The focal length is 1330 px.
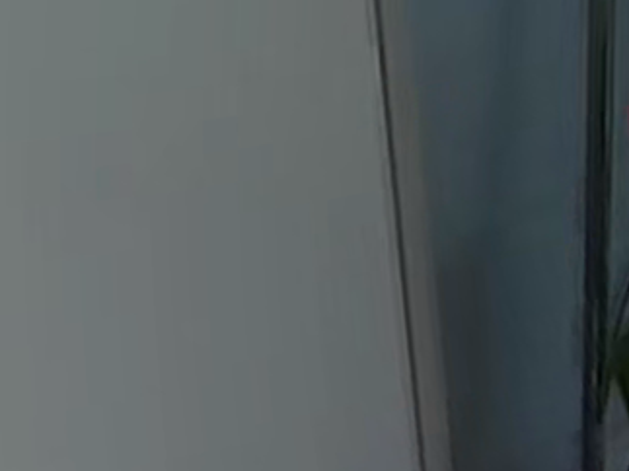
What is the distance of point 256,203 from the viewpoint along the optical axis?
0.539m

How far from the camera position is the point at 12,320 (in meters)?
0.570

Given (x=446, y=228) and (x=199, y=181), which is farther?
(x=446, y=228)

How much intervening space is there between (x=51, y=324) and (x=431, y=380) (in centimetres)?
16.3

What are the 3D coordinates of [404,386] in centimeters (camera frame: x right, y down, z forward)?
(3.8, 6.4, 56.8)

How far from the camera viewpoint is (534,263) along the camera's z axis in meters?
1.332

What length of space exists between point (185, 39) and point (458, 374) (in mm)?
912

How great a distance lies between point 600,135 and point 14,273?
32.09 inches

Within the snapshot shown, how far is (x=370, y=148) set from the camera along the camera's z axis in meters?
0.528

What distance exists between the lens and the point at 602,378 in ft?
4.257

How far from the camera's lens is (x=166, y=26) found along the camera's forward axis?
21.12 inches

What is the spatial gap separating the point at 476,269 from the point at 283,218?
0.837 metres

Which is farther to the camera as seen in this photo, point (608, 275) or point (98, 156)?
point (608, 275)

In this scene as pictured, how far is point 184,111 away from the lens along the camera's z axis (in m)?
0.542

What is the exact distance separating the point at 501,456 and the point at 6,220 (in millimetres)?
910

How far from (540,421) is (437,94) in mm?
350

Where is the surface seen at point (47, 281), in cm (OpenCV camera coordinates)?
(-11.2, 1.9, 56.9)

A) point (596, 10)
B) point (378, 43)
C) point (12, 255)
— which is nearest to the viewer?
point (378, 43)

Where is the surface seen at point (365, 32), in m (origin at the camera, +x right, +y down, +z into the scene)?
(0.019, -0.078, 0.510)

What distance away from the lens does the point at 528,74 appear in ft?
4.232

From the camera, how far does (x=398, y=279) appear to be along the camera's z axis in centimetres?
55.0

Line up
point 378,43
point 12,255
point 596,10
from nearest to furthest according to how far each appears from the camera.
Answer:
point 378,43
point 12,255
point 596,10

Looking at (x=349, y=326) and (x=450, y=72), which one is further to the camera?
(x=450, y=72)
